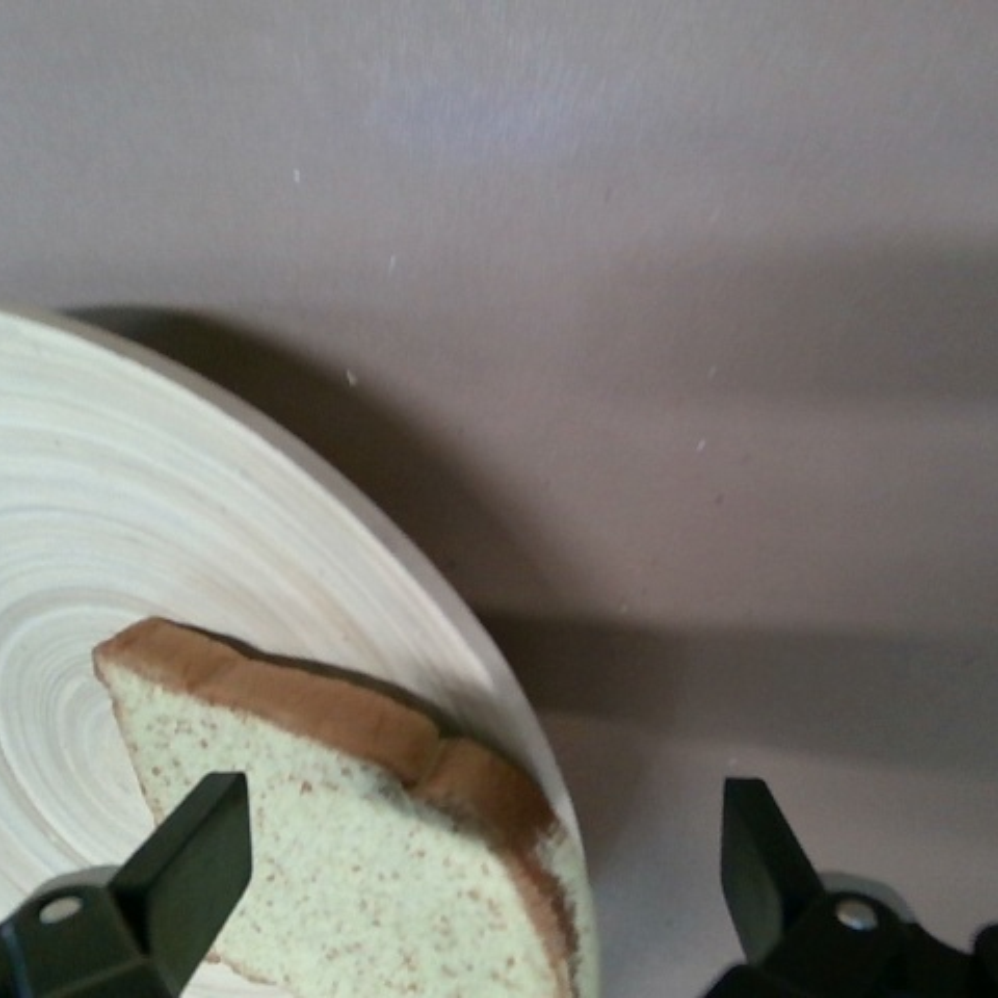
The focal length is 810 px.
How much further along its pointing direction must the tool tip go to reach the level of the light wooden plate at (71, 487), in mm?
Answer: 49 millimetres
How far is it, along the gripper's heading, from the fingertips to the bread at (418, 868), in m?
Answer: 0.011 metres
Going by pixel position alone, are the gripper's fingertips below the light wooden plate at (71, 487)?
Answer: yes
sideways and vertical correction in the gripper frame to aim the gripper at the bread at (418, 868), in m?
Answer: left 0.017 metres; down 0.023 metres
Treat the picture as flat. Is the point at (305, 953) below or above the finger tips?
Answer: below
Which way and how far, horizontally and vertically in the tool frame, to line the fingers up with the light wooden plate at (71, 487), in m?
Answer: left 0.110 metres; up 0.059 metres
